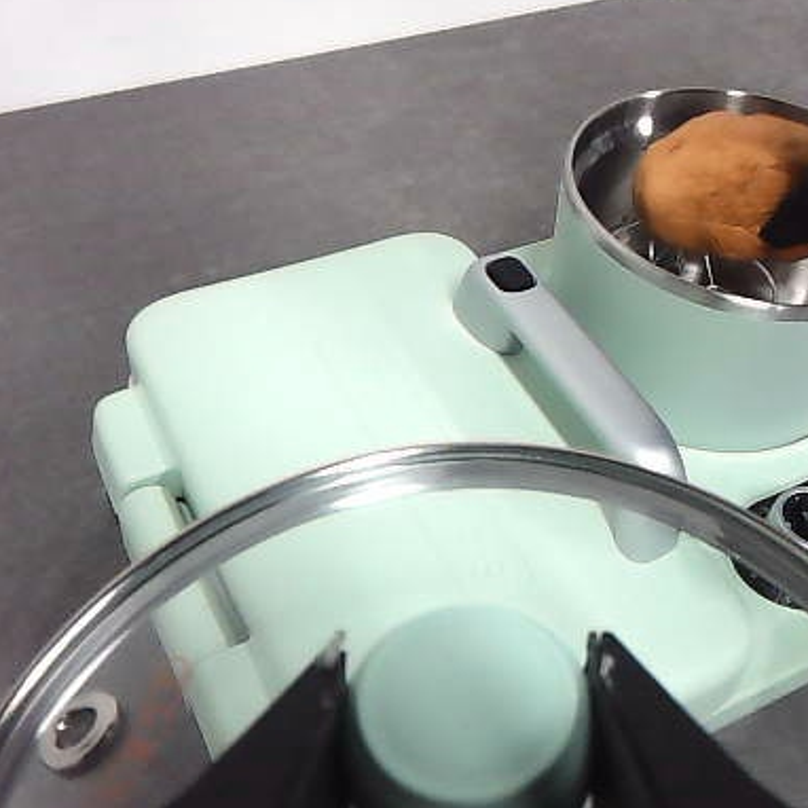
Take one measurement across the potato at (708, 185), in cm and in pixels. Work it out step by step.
Physical span ~ 6.7 cm
Endpoints: (633, 184), (792, 187)
Apparent span = sqrt((792 - 633)**2 + (187 - 184)**2) = 159 px
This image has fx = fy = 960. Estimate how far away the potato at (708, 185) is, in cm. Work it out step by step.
Depth = focal length * physical span / apparent span = 960 * 6.7 / 159 = 40.5 cm
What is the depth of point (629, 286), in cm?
38.0
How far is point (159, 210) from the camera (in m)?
0.59
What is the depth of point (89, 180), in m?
0.61
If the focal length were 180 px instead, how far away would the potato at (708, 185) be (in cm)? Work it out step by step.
Depth = focal length * physical span / apparent span = 180 * 6.7 / 159 = 7.6 cm
